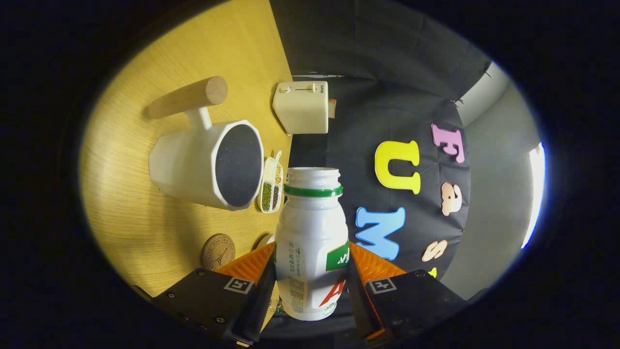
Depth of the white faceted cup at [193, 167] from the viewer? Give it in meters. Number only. 0.085
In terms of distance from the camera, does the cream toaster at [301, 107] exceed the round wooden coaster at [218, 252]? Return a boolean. true
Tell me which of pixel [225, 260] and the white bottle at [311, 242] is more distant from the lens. pixel [225, 260]
